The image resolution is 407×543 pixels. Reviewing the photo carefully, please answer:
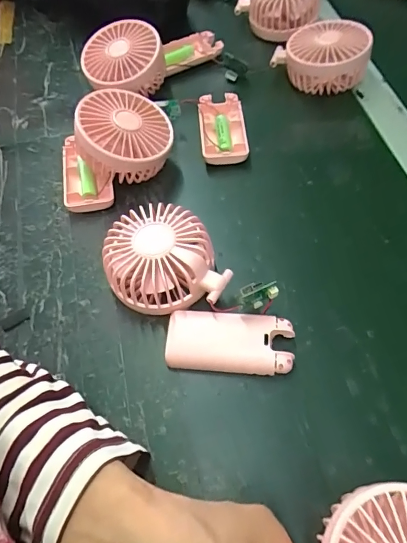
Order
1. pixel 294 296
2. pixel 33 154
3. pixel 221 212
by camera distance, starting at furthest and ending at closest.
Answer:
1. pixel 33 154
2. pixel 221 212
3. pixel 294 296

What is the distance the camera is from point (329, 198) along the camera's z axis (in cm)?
38.4

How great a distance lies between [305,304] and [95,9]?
1.548ft

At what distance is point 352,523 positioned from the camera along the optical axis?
213 millimetres

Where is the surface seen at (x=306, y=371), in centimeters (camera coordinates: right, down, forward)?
(7.7, 7.5, 30.4)

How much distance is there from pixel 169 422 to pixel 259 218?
19.3cm

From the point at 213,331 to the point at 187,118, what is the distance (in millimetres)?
246

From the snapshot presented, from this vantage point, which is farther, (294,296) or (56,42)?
(56,42)

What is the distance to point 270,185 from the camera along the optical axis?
392 millimetres

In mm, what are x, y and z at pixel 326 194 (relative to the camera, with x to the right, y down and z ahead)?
(116, -73, 387)

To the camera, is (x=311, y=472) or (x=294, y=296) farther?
(x=294, y=296)

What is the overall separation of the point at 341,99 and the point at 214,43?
0.171 meters

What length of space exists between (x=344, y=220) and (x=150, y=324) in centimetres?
19.6

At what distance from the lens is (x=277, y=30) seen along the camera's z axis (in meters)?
0.521

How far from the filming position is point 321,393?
0.294 m

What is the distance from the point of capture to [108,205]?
15.25 inches

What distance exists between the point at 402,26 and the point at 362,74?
0.830 feet

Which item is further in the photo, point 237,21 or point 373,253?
point 237,21

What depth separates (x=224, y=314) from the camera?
31.7 centimetres

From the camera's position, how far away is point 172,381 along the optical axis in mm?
306

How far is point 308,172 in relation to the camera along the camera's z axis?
400 millimetres

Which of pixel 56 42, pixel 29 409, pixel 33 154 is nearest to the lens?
pixel 29 409

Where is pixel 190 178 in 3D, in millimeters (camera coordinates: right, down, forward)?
(-13, -93, 410)
